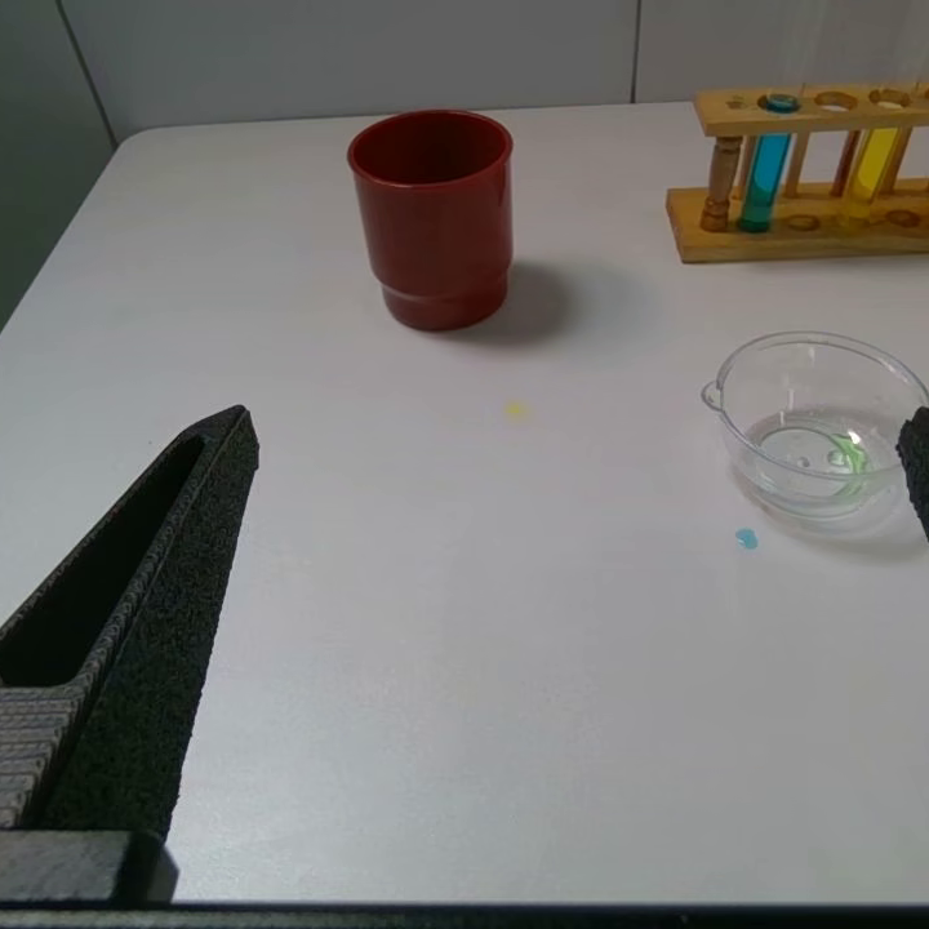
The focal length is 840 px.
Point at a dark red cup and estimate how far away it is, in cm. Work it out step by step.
Position in the image: (430, 156)
Edges: (429, 111), (429, 329)
Apparent size = 329 − 111 = 218 px
Real size ≈ 11.4 cm
Distance from the camera = focal length × real size ÷ apparent size = 840 × 11.4 ÷ 218 = 43.9 cm
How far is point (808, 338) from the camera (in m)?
0.40
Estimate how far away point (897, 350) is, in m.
0.43
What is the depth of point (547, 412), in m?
0.41
